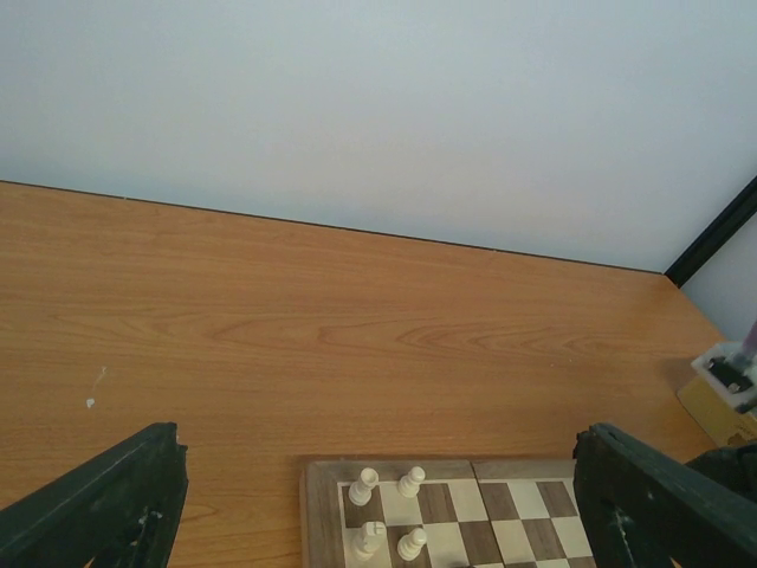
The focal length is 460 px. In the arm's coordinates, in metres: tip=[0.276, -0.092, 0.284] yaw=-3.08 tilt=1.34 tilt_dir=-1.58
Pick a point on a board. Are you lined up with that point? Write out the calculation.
Board: pixel (492, 514)
Spot straight below the gripper: below the picture
Offset right in the picture ≈ 0.173 m
Offset up in the picture ≈ 0.123 m
Picture right, in the arm's axes = (cos(yaw), sin(yaw)) = (cos(-3.08), sin(-3.08)) = (-0.998, -0.062)
Picture up, in the arm's axes = (-sin(yaw), cos(yaw)) = (0.062, -0.998)
Move = offset right × picture right + offset up × picture up = 0.173 × (-0.998, -0.062) + 0.123 × (0.062, -0.998) = (-0.165, -0.133) m
Goal = tip + move = (0.276, -0.092) + (-0.165, -0.133) = (0.111, -0.225) m
Distance to move = √((-0.165)² + (-0.133)²) = 0.212 m
Lined up (within 0.02 m)? 0.212 ≥ 0.02, so no
